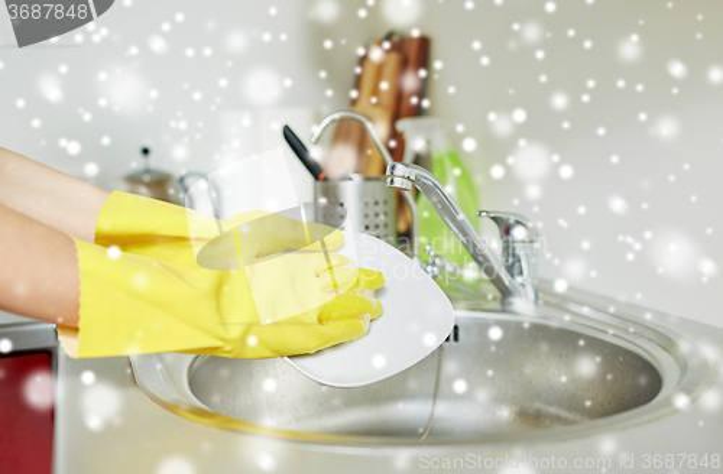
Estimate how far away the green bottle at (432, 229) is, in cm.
108.6
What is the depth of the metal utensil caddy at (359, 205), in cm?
98.7
